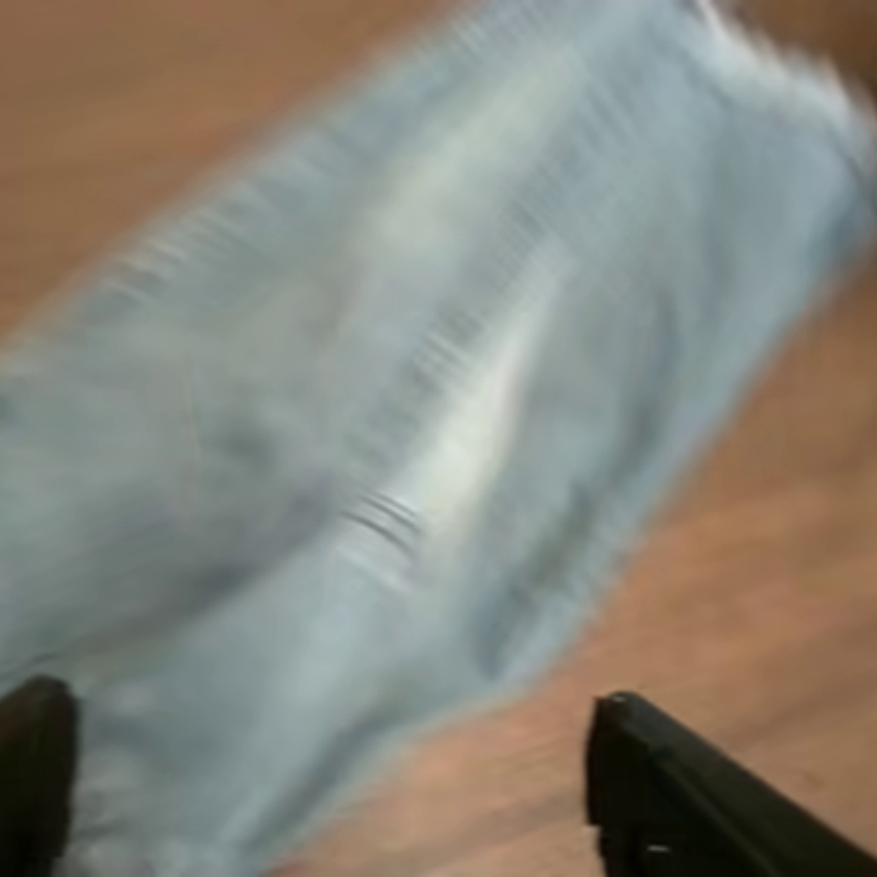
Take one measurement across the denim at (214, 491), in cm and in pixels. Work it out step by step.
Actual span ~ 20.4 cm
Edge pixels: (73, 285), (393, 754)
Apparent span = sqrt((393 - 73)**2 + (754 - 285)**2) = 568 px
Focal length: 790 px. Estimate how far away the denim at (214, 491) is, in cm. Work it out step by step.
Depth = focal length * actual span / apparent span = 790 * 20.4 / 568 = 28.4 cm
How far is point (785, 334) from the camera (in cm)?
33.5
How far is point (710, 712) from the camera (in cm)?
28.7
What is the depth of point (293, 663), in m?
0.271
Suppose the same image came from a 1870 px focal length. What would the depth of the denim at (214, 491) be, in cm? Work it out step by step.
Depth = focal length * actual span / apparent span = 1870 * 20.4 / 568 = 67.2 cm
